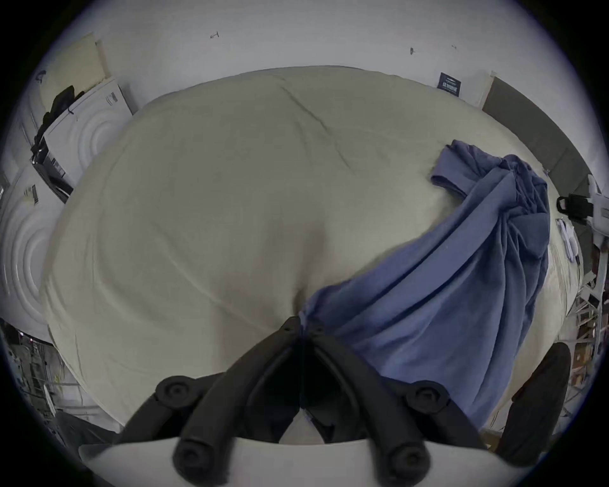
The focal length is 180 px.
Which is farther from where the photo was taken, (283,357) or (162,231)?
(162,231)

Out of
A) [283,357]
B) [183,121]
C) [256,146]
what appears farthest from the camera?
[183,121]

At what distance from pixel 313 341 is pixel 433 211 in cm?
15.9

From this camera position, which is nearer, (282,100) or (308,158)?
(308,158)

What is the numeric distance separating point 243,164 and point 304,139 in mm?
77

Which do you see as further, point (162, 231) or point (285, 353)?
point (162, 231)

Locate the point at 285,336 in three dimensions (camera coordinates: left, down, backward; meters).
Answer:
(0.010, 0.048, -0.085)

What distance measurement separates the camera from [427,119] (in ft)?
0.817

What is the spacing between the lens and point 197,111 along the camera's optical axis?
0.280 meters

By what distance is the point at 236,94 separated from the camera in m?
0.311

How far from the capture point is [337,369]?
0.062 m

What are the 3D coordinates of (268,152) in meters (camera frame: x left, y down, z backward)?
(0.039, -0.100, -0.178)

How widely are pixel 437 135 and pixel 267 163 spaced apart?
291 millimetres

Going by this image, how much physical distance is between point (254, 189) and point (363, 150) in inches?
5.05

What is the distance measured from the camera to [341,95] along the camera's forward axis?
0.907 ft

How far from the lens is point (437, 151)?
0.191 m

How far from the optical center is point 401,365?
111mm

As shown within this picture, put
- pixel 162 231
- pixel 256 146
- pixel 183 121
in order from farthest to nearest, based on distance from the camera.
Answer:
pixel 183 121, pixel 256 146, pixel 162 231

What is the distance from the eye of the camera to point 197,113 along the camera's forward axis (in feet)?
0.886

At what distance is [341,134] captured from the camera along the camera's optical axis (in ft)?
0.638

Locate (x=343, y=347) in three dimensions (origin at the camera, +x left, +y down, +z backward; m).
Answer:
(-0.018, 0.049, -0.075)

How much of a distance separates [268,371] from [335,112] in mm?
313

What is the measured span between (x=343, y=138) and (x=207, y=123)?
9.15 inches
